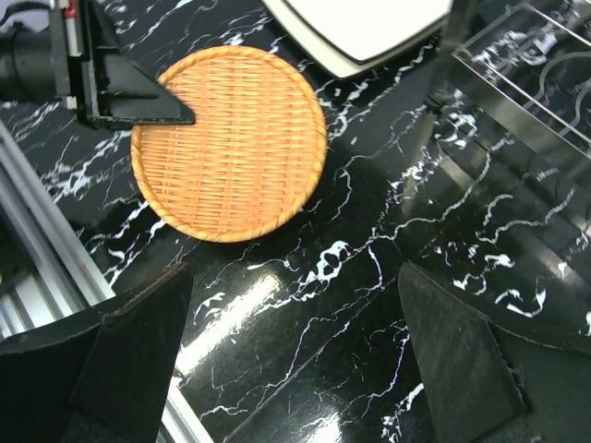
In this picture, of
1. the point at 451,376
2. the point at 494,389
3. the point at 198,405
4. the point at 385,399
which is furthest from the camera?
the point at 198,405

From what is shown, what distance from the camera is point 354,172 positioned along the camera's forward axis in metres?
0.374

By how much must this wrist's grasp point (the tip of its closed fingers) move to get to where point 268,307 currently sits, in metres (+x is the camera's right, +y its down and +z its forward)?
(-0.027, 0.057, 0.188)

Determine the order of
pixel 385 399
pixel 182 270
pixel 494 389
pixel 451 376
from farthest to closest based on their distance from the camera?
pixel 385 399
pixel 182 270
pixel 451 376
pixel 494 389

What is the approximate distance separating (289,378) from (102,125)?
273 millimetres

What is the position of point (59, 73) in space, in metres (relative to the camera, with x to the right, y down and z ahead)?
(-0.189, -0.120, 0.282)

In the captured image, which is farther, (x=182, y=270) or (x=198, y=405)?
(x=198, y=405)

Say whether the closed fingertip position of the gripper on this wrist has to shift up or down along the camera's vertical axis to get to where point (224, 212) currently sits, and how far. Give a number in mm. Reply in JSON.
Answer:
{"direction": "up", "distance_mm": 31}

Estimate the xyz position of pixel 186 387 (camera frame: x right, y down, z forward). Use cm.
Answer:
(-10.2, 14.5, 32.3)

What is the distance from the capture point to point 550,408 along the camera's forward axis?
62 millimetres

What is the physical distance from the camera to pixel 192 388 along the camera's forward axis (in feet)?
1.056

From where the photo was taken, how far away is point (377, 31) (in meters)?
0.398

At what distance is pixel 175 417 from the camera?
31.4 cm

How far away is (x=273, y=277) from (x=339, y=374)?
0.344 feet

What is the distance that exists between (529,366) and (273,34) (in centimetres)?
48.8

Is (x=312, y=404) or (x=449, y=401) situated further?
(x=312, y=404)

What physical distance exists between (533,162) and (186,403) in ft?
1.290

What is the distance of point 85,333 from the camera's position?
7.8 cm

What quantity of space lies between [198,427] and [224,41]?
0.448m

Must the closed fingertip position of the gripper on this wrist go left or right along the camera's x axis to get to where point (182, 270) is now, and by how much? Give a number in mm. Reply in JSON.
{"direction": "left", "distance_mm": 43}

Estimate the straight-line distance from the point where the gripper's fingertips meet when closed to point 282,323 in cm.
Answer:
19.4

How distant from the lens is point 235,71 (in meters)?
0.328

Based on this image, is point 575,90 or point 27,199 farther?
point 27,199

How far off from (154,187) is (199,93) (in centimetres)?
9.6

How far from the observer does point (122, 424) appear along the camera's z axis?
0.091 meters

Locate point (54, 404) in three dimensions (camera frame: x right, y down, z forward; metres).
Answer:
(-0.045, 0.033, 0.066)

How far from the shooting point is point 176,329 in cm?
13.0
